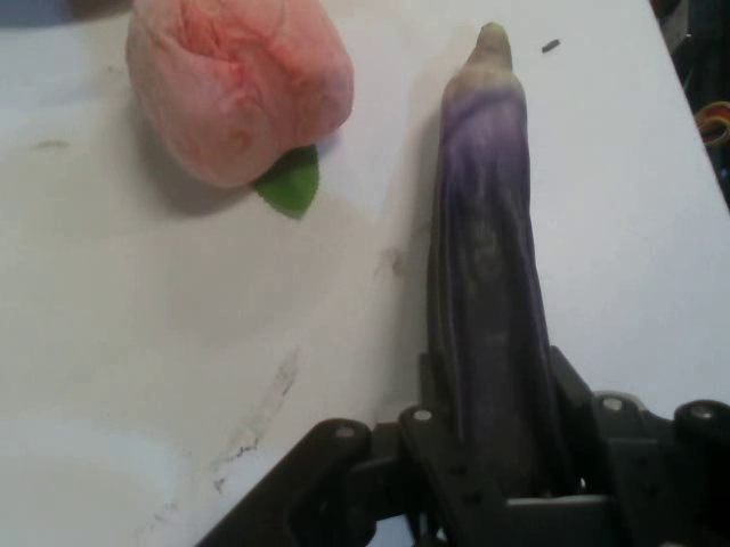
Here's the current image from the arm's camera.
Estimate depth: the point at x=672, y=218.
I'd say 25.9 centimetres.

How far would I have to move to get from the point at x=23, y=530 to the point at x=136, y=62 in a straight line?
15.0 centimetres

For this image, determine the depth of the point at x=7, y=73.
Its depth is about 25.4 centimetres.

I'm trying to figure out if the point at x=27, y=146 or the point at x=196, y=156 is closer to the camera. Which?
The point at x=196, y=156 is closer to the camera.

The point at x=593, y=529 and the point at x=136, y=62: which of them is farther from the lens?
I think the point at x=136, y=62.

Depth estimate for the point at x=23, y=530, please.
It's roughly 21.9 centimetres from the lens.

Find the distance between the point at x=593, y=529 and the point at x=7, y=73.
Estimated: 25.0 centimetres.

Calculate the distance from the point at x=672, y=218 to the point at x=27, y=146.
It's about 23.6 centimetres.

